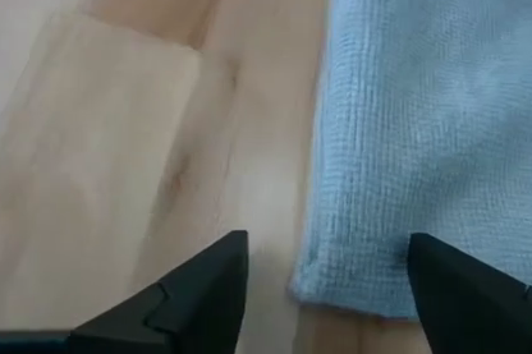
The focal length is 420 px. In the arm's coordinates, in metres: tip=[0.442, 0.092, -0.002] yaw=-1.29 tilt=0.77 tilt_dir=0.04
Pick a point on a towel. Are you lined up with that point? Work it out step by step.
Towel: pixel (509, 134)
Going straight down, the gripper lands at: (336, 253)
Offset right in the picture ≈ 0.061 m
Offset up in the picture ≈ 0.043 m
Picture right, in the arm's axes = (cos(yaw), sin(yaw)) = (cos(-1.29), sin(-1.29)) = (0.277, -0.961)
Picture up, in the arm's axes = (-sin(yaw), cos(yaw)) = (0.961, 0.277)
Move = offset right × picture right + offset up × picture up = 0.061 × (0.277, -0.961) + 0.043 × (0.961, 0.277) = (0.058, -0.047) m
New position = tip + move = (0.442, 0.092) + (0.058, -0.047) = (0.500, 0.045) m
Length of the move = √(0.058² + (-0.047)²) = 0.075 m
Lined up (within 0.02 m)? 0.075 ≥ 0.02, so no
